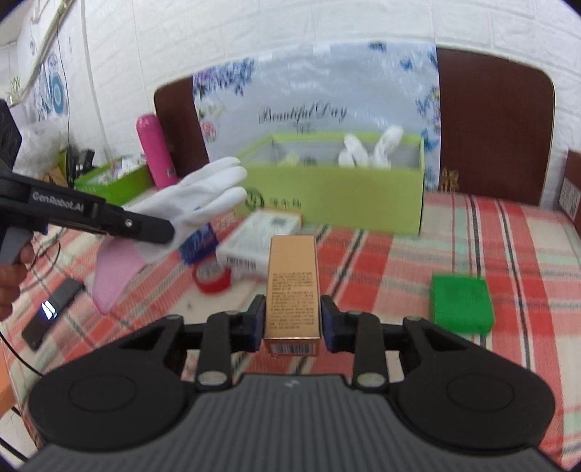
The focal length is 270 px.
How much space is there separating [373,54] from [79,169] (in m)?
0.949

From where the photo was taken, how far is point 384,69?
0.345 m

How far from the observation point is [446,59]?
29.3 centimetres

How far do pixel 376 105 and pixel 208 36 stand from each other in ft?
1.260

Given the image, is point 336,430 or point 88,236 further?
point 88,236

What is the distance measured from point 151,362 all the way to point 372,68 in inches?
17.66

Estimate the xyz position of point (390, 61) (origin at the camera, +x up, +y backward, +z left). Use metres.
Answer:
(0.268, -0.333, -0.155)

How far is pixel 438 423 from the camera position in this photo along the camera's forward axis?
37mm

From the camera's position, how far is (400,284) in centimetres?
26.0

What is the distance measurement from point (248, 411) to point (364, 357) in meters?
0.035

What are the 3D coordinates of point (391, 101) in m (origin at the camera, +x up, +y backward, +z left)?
(0.211, -0.370, -0.159)

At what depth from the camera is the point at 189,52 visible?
1.576 feet

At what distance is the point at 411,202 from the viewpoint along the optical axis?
0.939 feet

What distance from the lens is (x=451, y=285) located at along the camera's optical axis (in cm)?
22.1

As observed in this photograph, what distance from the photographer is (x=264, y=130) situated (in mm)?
495

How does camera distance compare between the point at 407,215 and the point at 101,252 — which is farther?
the point at 407,215

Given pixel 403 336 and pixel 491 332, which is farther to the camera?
pixel 491 332

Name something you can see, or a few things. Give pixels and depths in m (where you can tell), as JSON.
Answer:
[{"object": "dark phone", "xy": [51, 309]}, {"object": "red tape roll", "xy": [212, 278], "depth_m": 0.289}]
